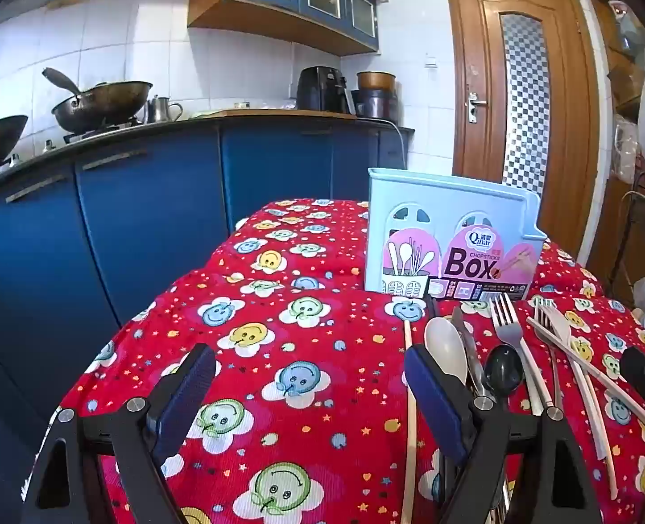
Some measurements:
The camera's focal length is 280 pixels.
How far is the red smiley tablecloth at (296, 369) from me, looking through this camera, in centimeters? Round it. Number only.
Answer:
17
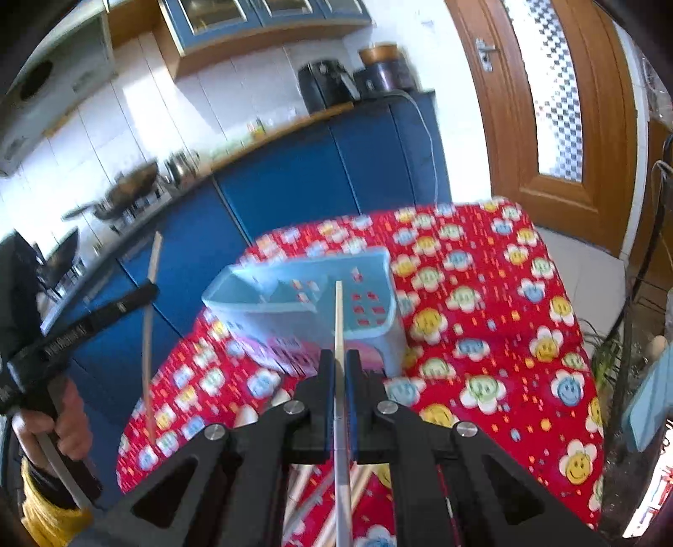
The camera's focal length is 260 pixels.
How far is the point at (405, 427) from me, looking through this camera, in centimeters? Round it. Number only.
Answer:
7
